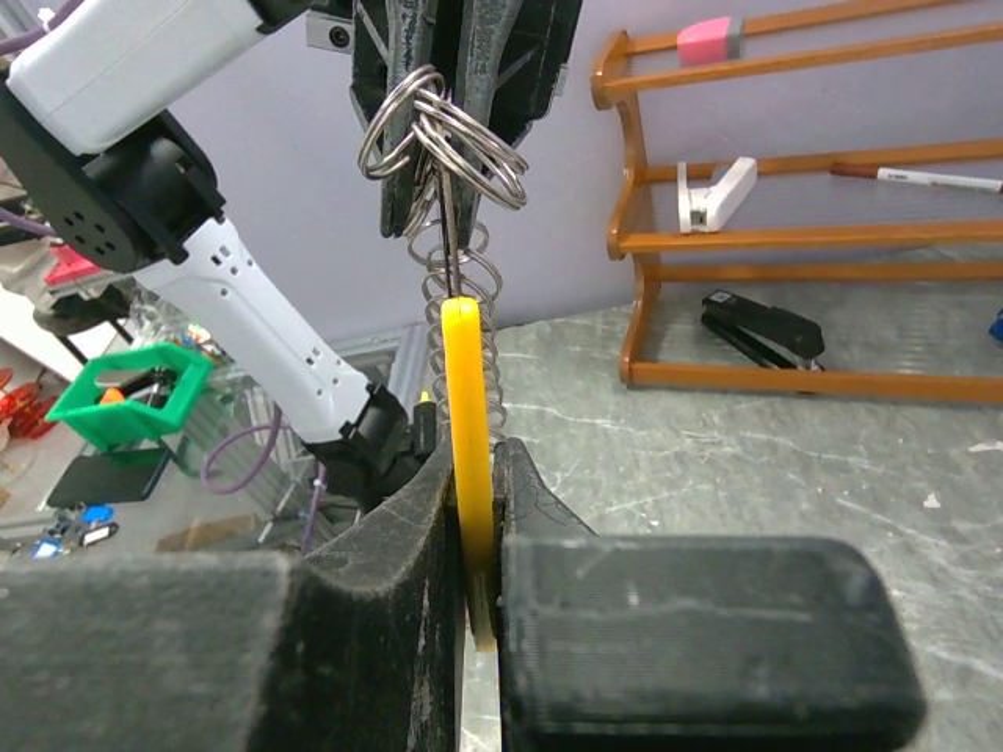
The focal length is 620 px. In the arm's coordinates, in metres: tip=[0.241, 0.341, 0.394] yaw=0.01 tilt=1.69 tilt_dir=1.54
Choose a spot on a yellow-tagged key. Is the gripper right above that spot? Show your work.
Yellow-tagged key: pixel (461, 314)
Spot straight below the gripper: below the picture
Offset right in the picture ~ 0.011 m
Offset up in the picture ~ -0.023 m (measured parallel to the ground, though from here the point appears above the landing spot)
Picture right, in the arm's axes = (cos(yaw), sin(yaw)) = (cos(0.01), sin(0.01)) = (1.000, 0.010)
Picture up, in the arm's axes = (-sin(yaw), cos(yaw)) = (-0.010, 1.000)
Move = offset right * picture right + offset up * picture up = 0.011 * (1.000, 0.010) + (-0.023) * (-0.010, 1.000) = (0.011, -0.023) m
Goal = tip + move = (0.241, 0.341) + (0.011, -0.023) = (0.252, 0.318) m
Distance to move = sqrt(0.011**2 + (-0.023)**2) = 0.025 m
Lined up (within 0.02 m)? 0.025 >= 0.02, so no
